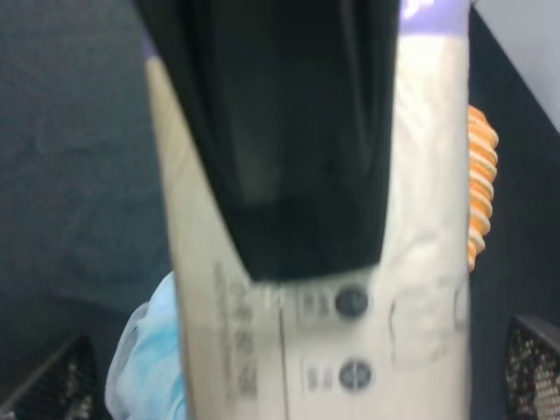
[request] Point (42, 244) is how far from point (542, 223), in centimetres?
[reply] about 39.3 cm
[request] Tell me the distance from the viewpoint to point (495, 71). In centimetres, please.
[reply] about 50.4 cm
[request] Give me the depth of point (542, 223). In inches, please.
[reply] about 17.7 in
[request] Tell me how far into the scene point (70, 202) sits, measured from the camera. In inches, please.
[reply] about 15.6 in
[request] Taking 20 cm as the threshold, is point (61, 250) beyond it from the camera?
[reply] yes
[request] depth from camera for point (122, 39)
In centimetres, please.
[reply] about 46.2 cm
